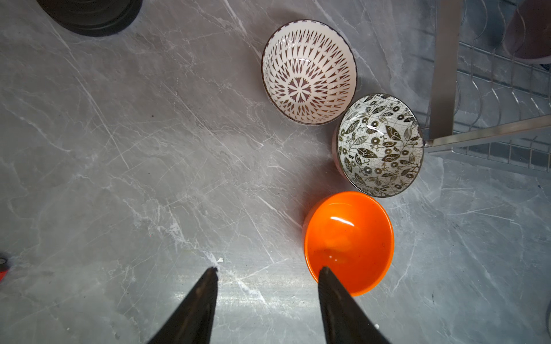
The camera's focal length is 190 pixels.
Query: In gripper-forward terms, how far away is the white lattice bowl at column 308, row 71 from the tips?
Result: Looks like 225 mm.
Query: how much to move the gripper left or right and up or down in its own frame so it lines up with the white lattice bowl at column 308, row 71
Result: Move the gripper 53 mm to the right and 80 mm up.
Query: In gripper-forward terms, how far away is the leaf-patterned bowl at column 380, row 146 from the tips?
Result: Looks like 198 mm.
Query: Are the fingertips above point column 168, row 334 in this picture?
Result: Yes.
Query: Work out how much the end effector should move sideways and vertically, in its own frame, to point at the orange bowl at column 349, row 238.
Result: The alignment correction needed for the orange bowl at column 349, row 238 in the tool frame is 107 mm to the right and 106 mm down.
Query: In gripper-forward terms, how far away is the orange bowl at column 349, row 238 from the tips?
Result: Looks like 128 mm.
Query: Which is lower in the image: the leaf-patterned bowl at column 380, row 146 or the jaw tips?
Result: In the image, the jaw tips appear lower than the leaf-patterned bowl at column 380, row 146.
